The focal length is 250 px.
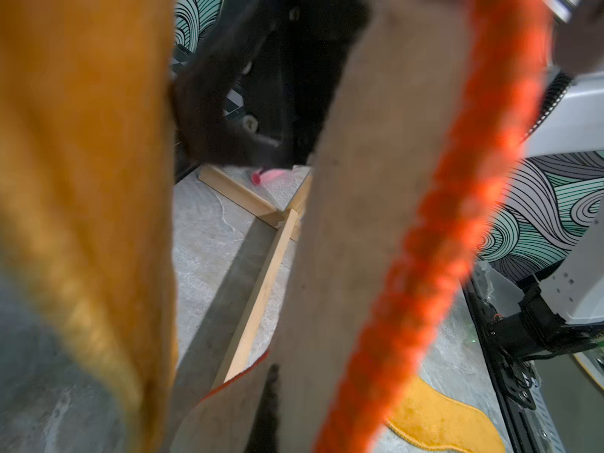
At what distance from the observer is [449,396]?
35.7 centimetres

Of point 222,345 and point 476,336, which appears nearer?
point 222,345

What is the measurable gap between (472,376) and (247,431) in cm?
47.4

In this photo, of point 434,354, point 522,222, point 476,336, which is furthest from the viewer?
point 522,222

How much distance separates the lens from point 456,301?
525 millimetres

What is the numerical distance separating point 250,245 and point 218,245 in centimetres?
4.2

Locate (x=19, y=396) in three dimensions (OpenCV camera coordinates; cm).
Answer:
(-18.1, 10.1, 15.0)

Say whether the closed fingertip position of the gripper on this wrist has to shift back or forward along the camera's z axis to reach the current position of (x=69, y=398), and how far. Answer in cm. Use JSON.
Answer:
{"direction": "forward", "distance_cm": 6.7}

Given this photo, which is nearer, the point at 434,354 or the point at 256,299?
the point at 256,299

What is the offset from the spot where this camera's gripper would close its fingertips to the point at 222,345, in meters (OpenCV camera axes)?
(-0.071, 0.053, 0.141)

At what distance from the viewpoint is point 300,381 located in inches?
2.36

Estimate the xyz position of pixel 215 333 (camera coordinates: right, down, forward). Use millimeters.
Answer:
(-84, 96, 238)

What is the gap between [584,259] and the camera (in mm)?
370

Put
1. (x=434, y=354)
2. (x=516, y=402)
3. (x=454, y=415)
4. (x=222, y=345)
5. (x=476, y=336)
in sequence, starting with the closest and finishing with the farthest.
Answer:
(x=222, y=345), (x=454, y=415), (x=434, y=354), (x=516, y=402), (x=476, y=336)

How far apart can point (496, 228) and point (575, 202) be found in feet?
0.518

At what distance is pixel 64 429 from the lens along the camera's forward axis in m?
0.153

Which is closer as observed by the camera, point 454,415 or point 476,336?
point 454,415

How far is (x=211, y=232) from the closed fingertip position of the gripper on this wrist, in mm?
240

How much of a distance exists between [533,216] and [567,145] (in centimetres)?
60.7

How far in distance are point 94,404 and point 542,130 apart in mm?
372

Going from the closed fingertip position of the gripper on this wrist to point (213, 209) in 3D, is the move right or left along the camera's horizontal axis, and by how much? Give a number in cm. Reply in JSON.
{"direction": "left", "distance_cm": 11.2}

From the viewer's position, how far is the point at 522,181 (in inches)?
25.27

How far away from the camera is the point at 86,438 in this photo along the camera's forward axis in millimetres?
155

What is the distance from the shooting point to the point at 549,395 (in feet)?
1.637

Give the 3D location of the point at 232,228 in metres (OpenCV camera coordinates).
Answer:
(-0.091, 0.002, 0.326)

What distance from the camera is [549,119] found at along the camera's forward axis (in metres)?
0.196

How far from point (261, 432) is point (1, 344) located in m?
0.218
